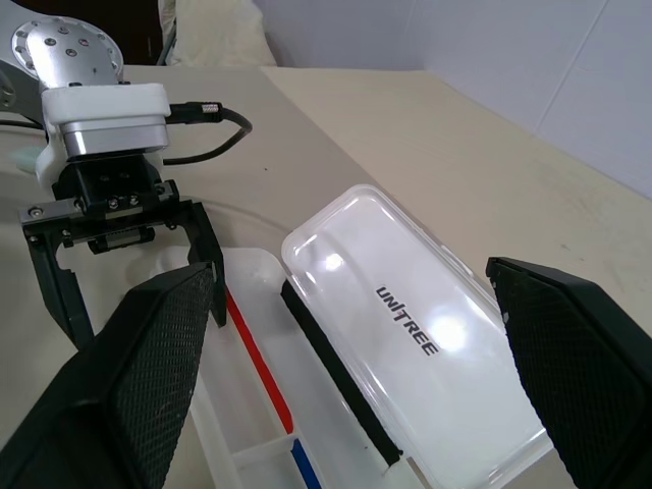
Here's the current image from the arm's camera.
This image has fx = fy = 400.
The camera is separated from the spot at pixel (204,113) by 23.4 cm.
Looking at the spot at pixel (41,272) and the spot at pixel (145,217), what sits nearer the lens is the spot at pixel (41,272).
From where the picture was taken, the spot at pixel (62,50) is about 22.2 cm away.
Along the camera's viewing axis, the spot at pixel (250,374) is 25.4 cm out.
